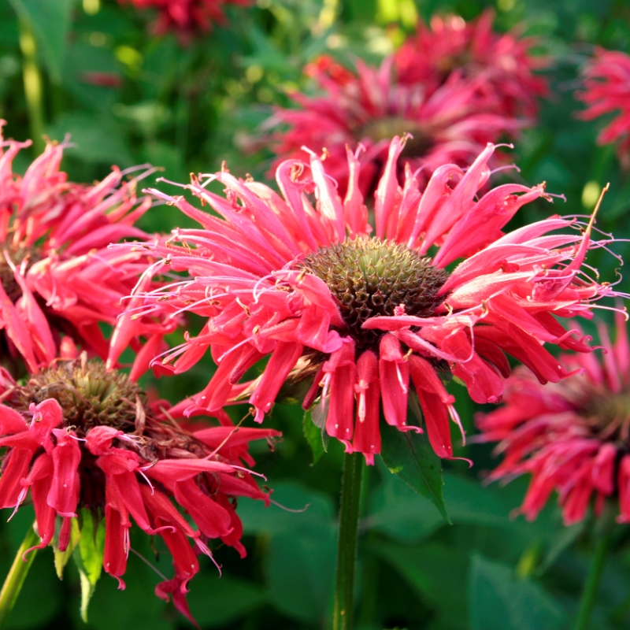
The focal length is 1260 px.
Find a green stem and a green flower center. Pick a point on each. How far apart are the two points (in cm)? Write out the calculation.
Green stem: at (32, 82), depth: about 34.6 cm
Green flower center: at (377, 282), depth: about 17.8 cm
Gap in the image plane: about 8.9 cm
Depth gap = 34.6 - 17.8 = 16.8 cm
Total distance = sqrt(gap in the image plane^2 + depth gap^2) = sqrt(8.9^2 + 16.8^2) = 19.0 cm
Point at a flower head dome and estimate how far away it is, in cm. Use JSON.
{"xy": [369, 293], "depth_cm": 17.9}
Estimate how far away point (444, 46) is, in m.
0.363
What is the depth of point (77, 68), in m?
0.348
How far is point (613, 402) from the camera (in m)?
0.277
